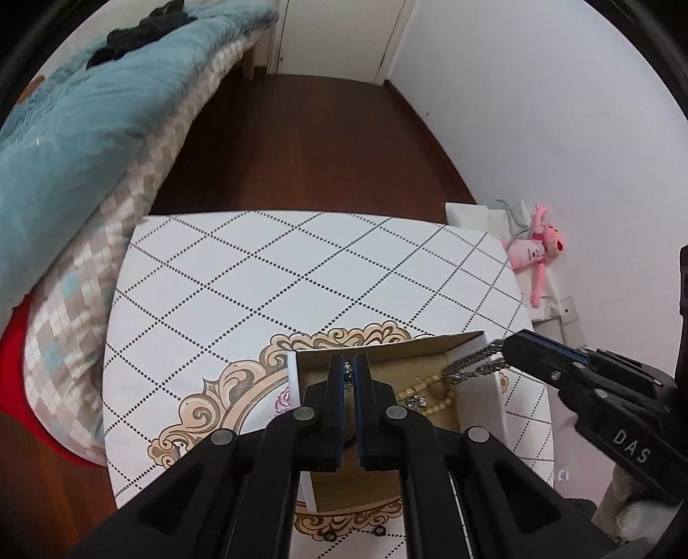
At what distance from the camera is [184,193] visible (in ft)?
2.595

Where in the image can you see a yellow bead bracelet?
(426, 387)

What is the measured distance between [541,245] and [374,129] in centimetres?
105.2

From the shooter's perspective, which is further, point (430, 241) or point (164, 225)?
point (430, 241)

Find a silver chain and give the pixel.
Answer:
[348,375]

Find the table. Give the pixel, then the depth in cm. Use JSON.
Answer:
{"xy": [301, 267], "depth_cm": 27.9}

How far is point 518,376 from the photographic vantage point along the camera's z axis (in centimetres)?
28.5

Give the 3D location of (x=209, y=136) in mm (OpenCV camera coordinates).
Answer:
(-632, -720, 948)

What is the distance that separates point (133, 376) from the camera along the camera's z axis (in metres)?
0.185

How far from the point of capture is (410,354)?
0.805ft

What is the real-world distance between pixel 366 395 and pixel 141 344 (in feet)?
0.777

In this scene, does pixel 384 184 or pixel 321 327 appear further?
pixel 384 184

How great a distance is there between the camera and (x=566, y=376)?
94 mm

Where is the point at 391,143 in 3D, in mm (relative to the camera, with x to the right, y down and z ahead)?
(239, -777, 1209)

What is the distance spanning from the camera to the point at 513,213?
0.759 m

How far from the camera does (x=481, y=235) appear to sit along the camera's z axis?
0.380 m

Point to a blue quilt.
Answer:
[86, 108]

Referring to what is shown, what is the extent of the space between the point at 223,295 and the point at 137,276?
0.113 m

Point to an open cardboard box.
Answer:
[403, 352]

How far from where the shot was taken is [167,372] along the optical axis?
19.9 centimetres

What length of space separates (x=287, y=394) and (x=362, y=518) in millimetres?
145

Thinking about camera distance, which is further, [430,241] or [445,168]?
[445,168]
